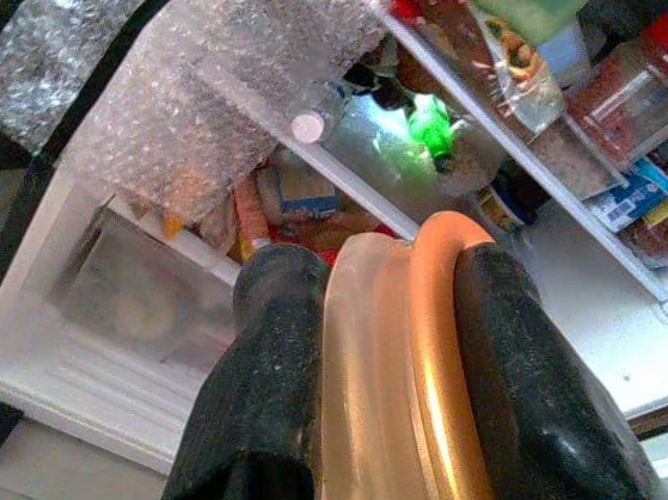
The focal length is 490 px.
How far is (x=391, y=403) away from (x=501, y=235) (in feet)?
2.291

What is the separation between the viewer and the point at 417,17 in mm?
341

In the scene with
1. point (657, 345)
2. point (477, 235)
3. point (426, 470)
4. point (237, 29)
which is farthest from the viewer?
point (657, 345)

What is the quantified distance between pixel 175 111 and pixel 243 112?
0.044 metres

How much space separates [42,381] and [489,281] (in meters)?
0.670

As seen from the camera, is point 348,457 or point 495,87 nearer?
point 348,457

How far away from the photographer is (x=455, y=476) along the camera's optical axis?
61mm

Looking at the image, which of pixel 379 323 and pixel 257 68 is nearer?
pixel 379 323

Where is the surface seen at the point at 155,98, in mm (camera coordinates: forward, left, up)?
(295, 107, 92)

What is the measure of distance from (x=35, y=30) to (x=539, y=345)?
10.97 inches

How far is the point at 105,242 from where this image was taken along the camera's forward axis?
1.685ft

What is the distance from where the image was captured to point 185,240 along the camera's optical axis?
51.6 centimetres

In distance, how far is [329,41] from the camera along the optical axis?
1.027 ft

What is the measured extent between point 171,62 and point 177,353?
46.7 cm

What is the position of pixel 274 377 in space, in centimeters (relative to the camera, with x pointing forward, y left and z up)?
(6.2, 0.8, -1.6)

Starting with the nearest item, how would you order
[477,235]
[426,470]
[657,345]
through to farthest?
[426,470]
[477,235]
[657,345]

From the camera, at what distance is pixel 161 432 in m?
0.672

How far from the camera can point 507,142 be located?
15.31 inches

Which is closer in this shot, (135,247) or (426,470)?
(426,470)

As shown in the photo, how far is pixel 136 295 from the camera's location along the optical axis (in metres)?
0.587

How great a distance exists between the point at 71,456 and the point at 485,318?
29.28 inches

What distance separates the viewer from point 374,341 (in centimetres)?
7.9

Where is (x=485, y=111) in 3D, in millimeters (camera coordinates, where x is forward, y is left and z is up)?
(375, -120, 109)
